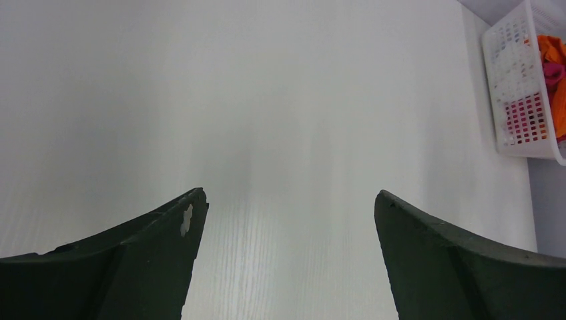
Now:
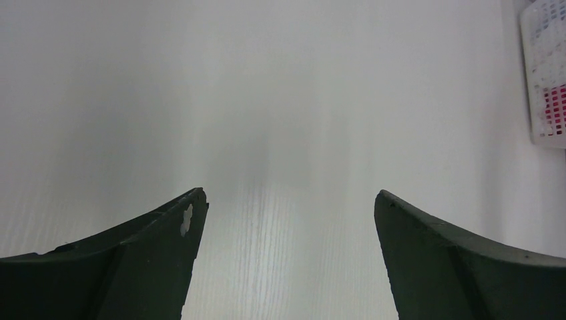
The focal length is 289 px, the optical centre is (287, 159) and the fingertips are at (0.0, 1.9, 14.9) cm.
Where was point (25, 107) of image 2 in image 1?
[19, 107]
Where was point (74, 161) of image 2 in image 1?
[64, 163]
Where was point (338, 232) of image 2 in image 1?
[321, 233]
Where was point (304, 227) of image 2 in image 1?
[287, 227]
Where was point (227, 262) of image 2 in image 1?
[214, 259]
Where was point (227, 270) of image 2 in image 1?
[214, 267]
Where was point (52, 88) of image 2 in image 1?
[46, 90]
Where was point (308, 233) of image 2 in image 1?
[291, 233]
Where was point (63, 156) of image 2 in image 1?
[54, 157]
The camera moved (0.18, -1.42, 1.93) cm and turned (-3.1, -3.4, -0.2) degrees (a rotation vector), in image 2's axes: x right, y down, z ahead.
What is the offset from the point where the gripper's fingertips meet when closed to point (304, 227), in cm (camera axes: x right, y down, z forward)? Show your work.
Same point in image 1: (287, 227)
Lens distortion: small
Without the rotation = (287, 227) rotated by (3.1, 3.4, 0.2) degrees = (304, 211)
Shift in y = 211 - 227 = -16 px
Pixels from centre = 211 - 159 = 52 px
Depth = (focal length * move down - pixels from centre * move ahead) / shift = (289 * (-1.42) - 52 * 1.93) / (-16) = (-410.38 - 100.36) / (-16) = -510.74 / (-16) = 31.9 cm
Right of the camera = (x - centre x) * depth / focal length = (304 - 287) * 31.9 / 289 = 1.9 cm
Down from the camera = (y - centre y) * depth / focal length = (227 - 159) * 31.9 / 289 = 7.5 cm
Offset = (right, down, depth) - fingertips = (1.9, 7.5, 31.9) - (0.0, 1.9, 14.9) = (1.9, 5.6, 17.0) cm
Between the fingers? no
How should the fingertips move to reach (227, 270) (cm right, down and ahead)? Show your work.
Same point in image 1: (214, 267)
Lens distortion: small
Without the rotation = (214, 267) rotated by (3.1, 3.4, 0.2) degrees = (233, 248)
Shift in y = 248 - 270 = -22 px
Pixels from centre = 248 - 159 = 89 px
Depth = (focal length * move down - pixels from centre * move ahead) / shift = (289 * (-1.42) - 89 * 1.93) / (-22) = (-410.38 - 171.77) / (-22) = -582.15 / (-22) = 26.5 cm
Right of the camera = (x - centre x) * depth / focal length = (227 - 287) * 26.5 / 289 = -5.5 cm
Down from the camera = (y - centre y) * depth / focal length = (270 - 159) * 26.5 / 289 = 10.2 cm
Offset = (right, down, depth) - fingertips = (-5.5, 10.2, 26.5) - (0.0, 1.9, 14.9) = (-5.5, 8.3, 11.6) cm
Between the fingers? no
